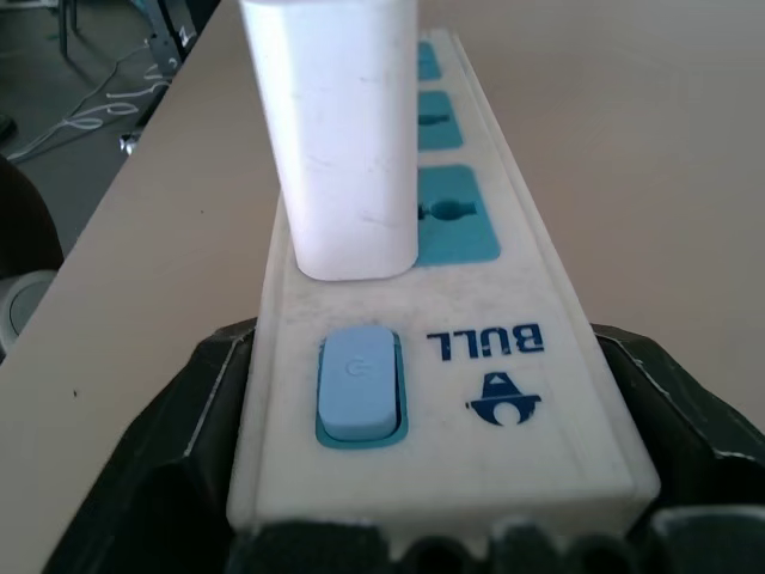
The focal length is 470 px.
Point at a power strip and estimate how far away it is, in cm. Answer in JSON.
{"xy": [514, 415], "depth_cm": 6.8}
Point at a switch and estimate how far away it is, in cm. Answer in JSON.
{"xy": [356, 376], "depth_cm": 7.0}
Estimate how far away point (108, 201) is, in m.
0.176
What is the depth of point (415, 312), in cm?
8.2
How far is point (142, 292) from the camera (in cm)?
14.3
